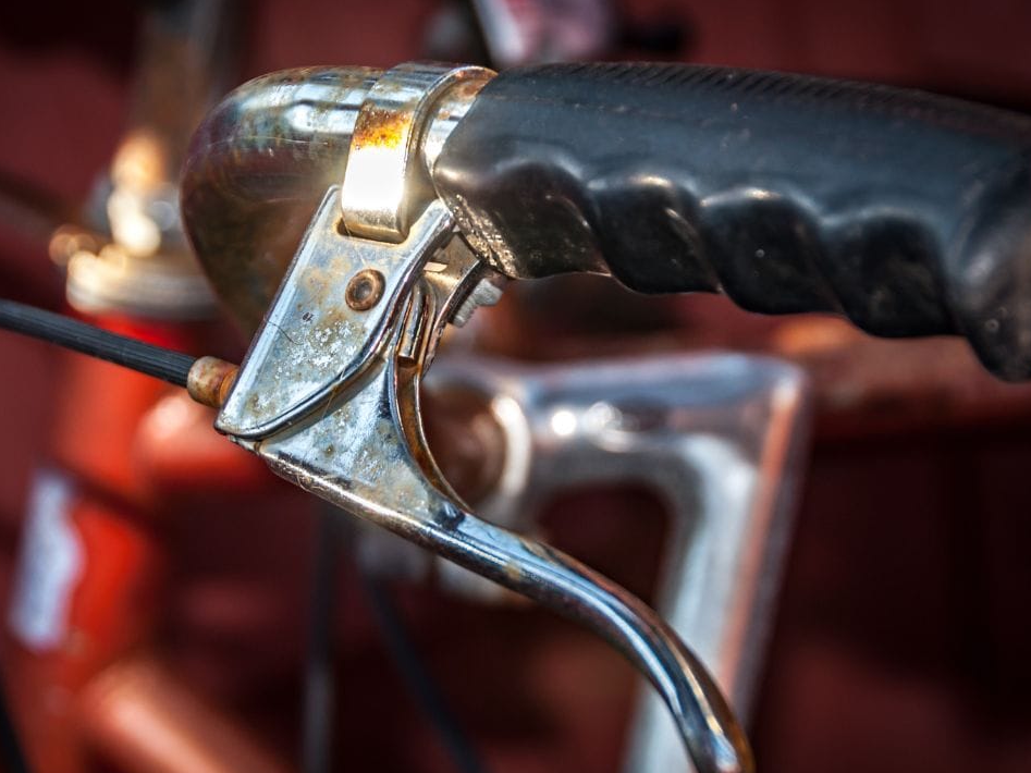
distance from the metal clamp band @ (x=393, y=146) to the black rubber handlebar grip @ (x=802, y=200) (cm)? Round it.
6
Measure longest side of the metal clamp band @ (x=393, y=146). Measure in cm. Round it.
3
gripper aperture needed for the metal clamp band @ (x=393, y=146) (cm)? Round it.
1
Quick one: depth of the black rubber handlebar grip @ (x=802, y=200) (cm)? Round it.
19
